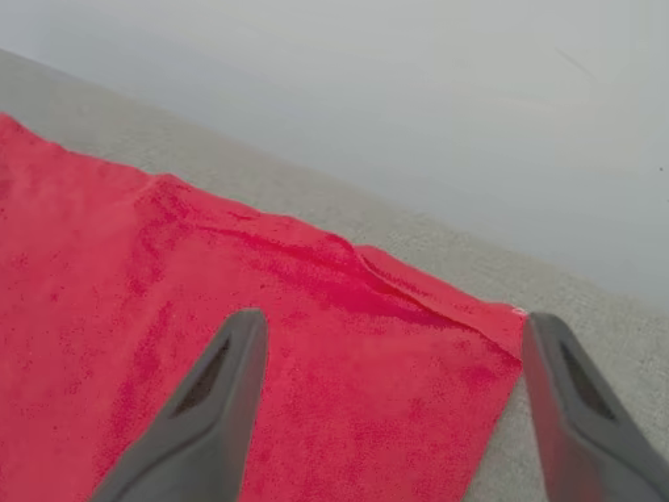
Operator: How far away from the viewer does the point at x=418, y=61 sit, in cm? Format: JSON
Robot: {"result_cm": 48.0}
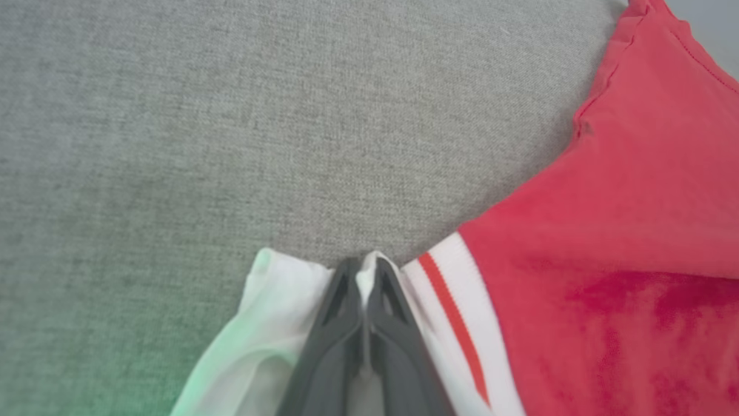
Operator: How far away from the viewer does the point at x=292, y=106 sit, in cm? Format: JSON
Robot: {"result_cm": 11.2}
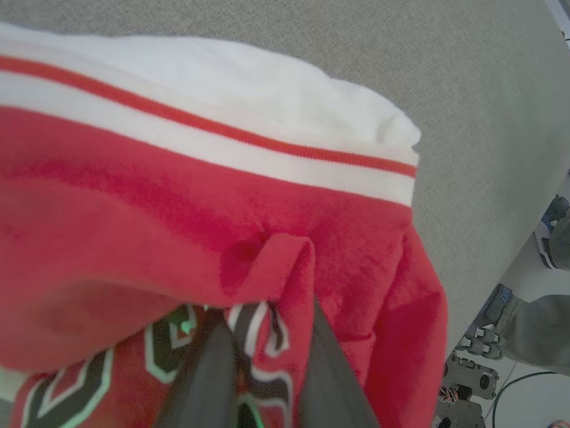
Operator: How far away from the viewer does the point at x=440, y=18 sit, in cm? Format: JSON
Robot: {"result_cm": 21.3}
